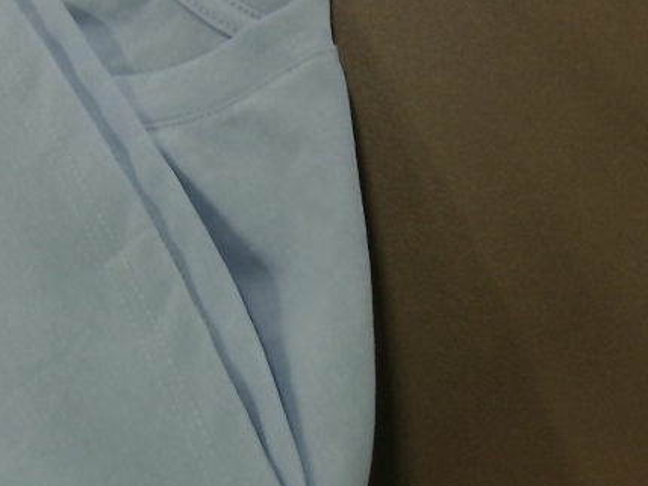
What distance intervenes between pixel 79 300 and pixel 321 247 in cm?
7.6

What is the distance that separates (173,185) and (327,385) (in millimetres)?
75

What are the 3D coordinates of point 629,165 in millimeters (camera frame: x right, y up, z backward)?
(75, 19, -181)

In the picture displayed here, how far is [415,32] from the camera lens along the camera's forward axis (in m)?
0.196

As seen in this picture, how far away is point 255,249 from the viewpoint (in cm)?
19.7

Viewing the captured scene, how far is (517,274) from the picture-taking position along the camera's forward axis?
183mm

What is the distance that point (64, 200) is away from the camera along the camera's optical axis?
0.694 feet

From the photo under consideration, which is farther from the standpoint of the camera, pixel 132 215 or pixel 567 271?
pixel 132 215

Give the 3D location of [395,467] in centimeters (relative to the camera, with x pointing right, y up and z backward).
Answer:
(1.9, -5.8, -18.2)

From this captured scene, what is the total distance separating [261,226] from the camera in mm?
197

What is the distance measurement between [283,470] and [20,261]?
0.107 metres

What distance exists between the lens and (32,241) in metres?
0.212

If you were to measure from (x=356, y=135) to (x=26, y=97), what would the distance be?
0.108m

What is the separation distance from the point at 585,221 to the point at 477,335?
0.127ft

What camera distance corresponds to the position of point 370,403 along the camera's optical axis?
0.568 feet

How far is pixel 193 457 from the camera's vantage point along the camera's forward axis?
0.188 m

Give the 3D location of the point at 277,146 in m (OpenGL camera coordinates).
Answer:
(-0.013, 0.028, -0.199)

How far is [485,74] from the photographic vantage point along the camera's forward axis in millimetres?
191

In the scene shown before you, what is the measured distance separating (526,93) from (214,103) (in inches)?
3.40
